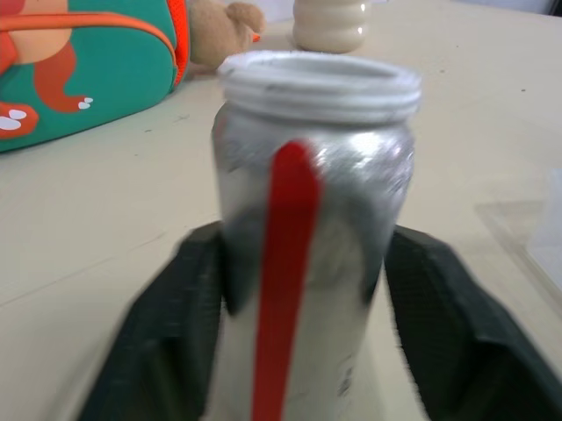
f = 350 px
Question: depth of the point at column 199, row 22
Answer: Around 13.7 inches

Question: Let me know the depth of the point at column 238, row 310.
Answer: Around 3.2 inches

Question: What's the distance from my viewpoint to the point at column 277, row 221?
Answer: Around 2.6 inches

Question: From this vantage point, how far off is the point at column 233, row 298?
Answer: Around 3.2 inches

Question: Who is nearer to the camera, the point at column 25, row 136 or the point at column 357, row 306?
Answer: The point at column 357, row 306

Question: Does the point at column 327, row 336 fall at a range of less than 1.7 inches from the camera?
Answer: No

